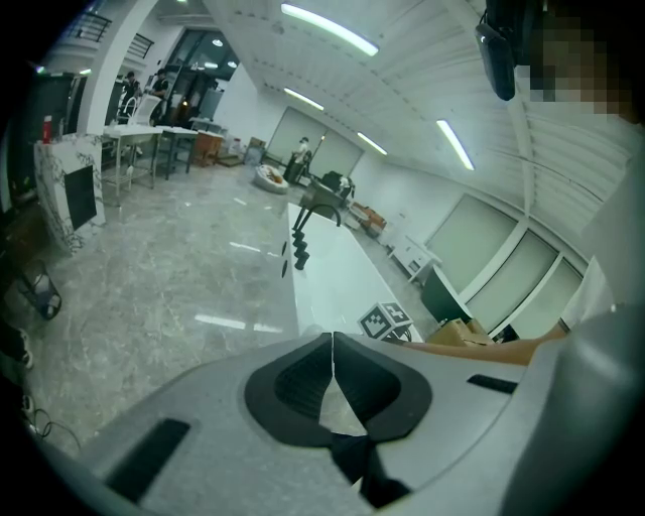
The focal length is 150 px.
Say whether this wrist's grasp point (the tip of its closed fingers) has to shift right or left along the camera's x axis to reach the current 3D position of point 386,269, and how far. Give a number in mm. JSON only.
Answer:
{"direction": "right", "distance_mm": 1217}

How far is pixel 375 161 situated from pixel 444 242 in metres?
4.318

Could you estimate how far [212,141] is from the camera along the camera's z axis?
236.3 centimetres

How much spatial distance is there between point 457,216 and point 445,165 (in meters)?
1.277

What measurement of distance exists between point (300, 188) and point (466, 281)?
5392 millimetres

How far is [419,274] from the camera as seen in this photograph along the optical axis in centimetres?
312.1

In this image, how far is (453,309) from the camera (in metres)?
2.104

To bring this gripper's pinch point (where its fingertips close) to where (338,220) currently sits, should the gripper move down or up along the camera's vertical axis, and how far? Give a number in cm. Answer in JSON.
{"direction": "up", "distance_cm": 28.2}

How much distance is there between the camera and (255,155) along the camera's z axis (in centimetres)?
442.4

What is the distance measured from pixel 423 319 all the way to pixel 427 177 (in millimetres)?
4047

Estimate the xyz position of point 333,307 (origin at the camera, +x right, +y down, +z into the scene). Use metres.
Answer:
(0.048, 0.409, 1.241)

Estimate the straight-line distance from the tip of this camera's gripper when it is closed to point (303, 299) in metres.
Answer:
0.492

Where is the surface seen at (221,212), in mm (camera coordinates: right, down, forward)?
(-1360, -604, 1685)

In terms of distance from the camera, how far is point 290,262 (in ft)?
2.416

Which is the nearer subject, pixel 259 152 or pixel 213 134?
pixel 213 134

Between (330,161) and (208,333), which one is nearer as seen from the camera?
(208,333)

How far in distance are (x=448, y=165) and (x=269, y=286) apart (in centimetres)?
445.4

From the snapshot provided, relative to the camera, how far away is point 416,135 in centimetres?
259.5

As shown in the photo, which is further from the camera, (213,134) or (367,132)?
(367,132)

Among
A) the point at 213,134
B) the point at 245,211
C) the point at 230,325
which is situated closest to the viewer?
the point at 230,325

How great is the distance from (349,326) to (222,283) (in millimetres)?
1039

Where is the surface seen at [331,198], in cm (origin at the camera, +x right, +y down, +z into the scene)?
(6.1, -99.1, 237.0)

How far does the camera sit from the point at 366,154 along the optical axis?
17.643 feet

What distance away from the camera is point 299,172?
4794mm

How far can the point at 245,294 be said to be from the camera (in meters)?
1.051

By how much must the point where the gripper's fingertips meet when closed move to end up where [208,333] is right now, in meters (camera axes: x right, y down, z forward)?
(-0.705, 0.381, 0.599)

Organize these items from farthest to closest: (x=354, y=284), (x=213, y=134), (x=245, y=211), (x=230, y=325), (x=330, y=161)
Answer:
(x=330, y=161) → (x=213, y=134) → (x=245, y=211) → (x=354, y=284) → (x=230, y=325)
